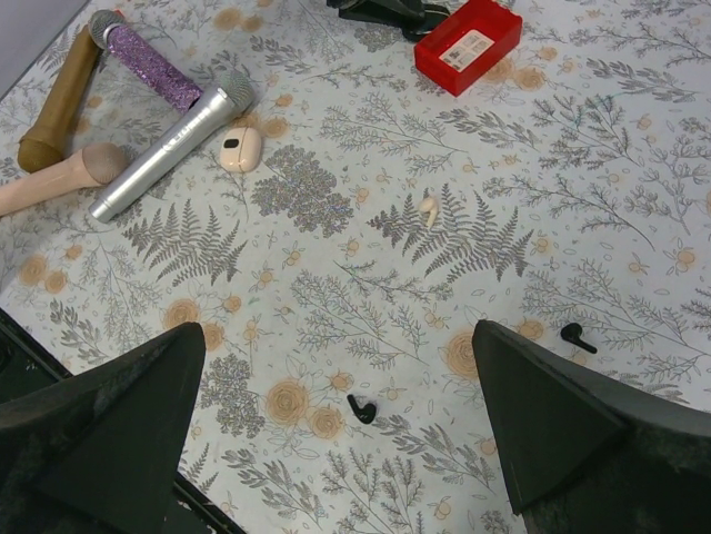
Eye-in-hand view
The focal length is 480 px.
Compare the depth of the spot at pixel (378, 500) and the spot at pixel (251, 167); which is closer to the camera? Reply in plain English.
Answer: The spot at pixel (378, 500) is closest.
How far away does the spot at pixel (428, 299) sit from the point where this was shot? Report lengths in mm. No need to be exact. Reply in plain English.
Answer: It's roughly 451 mm from the lens.
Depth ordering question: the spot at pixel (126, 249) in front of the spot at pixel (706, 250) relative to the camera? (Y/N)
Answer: N.
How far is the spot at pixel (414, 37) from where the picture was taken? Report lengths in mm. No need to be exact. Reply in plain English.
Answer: About 559 mm.
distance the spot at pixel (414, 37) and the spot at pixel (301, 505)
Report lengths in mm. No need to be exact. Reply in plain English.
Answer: Estimated: 507 mm.
